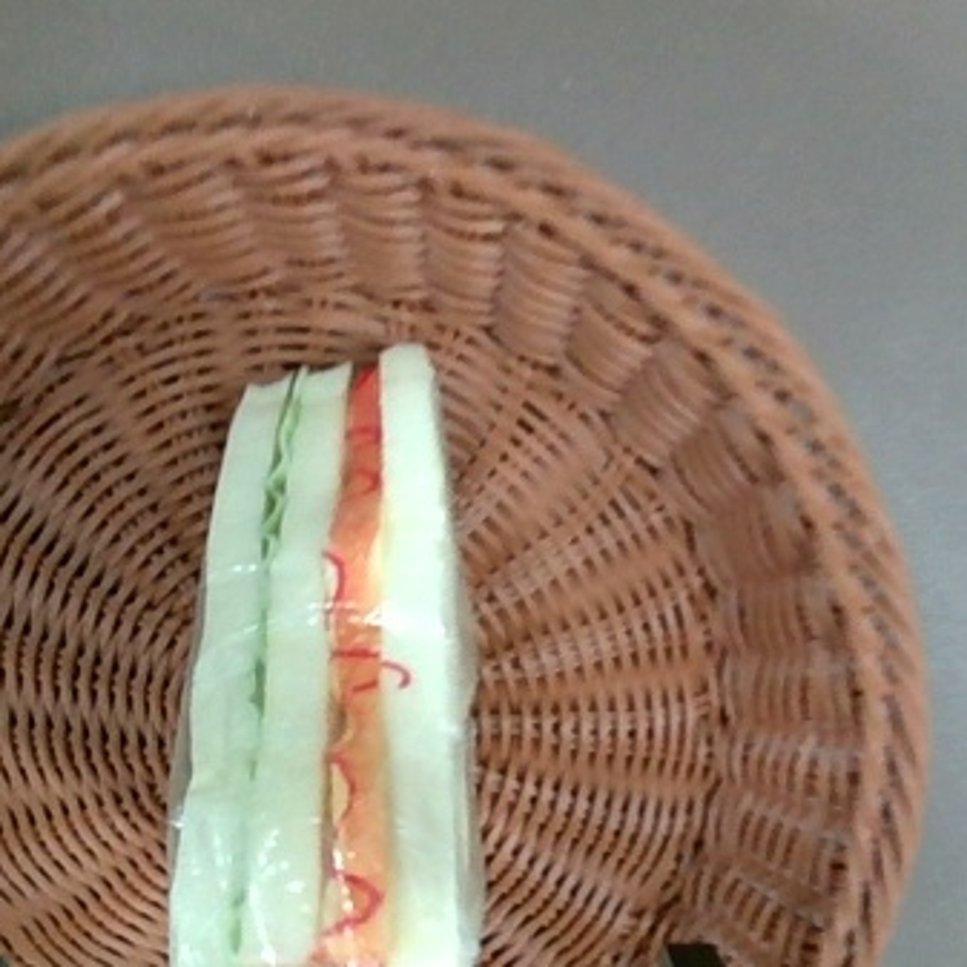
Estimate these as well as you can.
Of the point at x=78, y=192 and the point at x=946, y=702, the point at x=78, y=192 is higher.
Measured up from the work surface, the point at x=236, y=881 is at 5 inches.
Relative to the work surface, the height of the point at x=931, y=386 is 0 inches.
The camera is 12 inches above the work surface.
